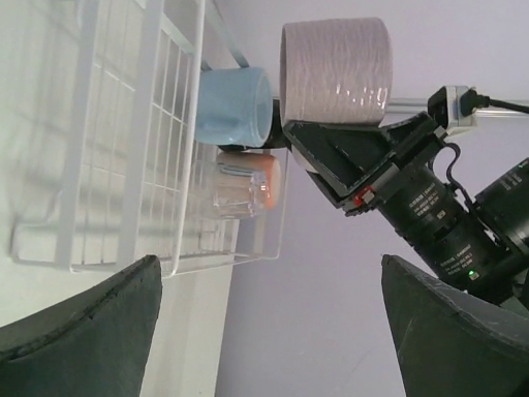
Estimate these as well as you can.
Depth-wise, along the approach, the light blue mug lies in front of the fingers by 13.4 in.
In this image, the depth of the dish rack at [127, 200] is roughly 11.5 in.
Compared with the jaws, the light blue mug is off to the left.
The lateral offset of the dish rack from the gripper fingertips is 4.2 in left.
